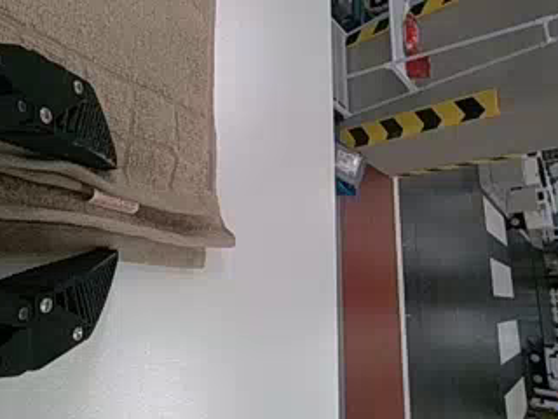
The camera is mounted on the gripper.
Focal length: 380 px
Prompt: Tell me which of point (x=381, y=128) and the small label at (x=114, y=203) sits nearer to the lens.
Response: small label at (x=114, y=203)

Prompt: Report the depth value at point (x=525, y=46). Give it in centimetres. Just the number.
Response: 175.3

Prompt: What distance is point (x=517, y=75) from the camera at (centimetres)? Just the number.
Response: 175.2

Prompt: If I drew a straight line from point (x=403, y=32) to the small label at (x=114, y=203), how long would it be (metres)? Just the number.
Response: 1.991

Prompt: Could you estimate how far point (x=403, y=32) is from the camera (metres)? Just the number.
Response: 1.864

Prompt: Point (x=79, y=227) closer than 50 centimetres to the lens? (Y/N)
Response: Y

